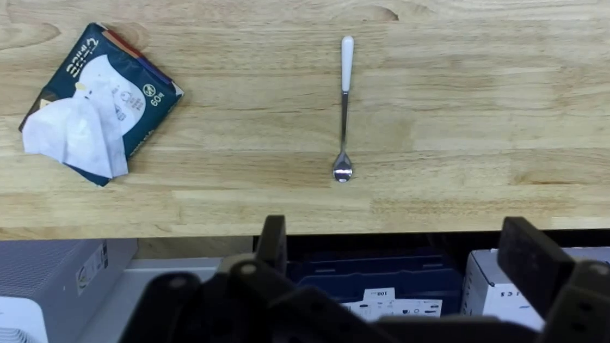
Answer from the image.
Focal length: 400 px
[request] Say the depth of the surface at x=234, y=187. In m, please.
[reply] 0.526
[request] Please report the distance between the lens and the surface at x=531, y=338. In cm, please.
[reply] 8.5
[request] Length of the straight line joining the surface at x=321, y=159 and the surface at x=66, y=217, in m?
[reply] 0.351
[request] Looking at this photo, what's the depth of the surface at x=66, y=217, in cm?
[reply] 54.5
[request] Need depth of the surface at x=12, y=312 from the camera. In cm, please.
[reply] 85.8
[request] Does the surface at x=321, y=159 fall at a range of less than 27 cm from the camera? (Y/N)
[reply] N.
